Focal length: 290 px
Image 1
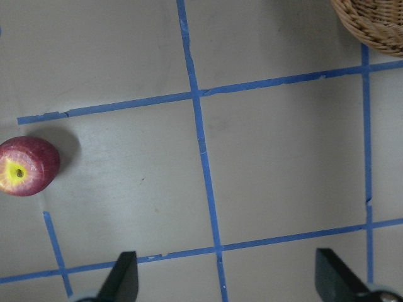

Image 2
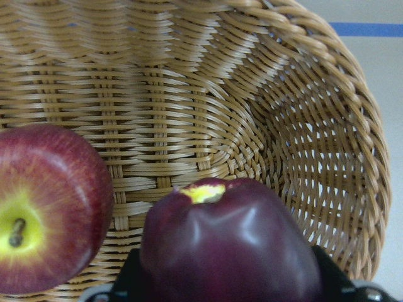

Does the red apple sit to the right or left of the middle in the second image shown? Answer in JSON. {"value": "left"}
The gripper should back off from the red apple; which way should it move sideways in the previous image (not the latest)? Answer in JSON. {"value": "right"}
